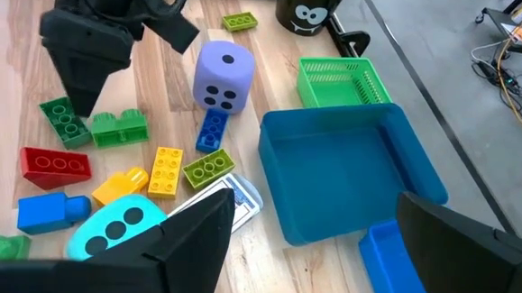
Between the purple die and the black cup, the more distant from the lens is the black cup.
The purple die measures 0.077m across.
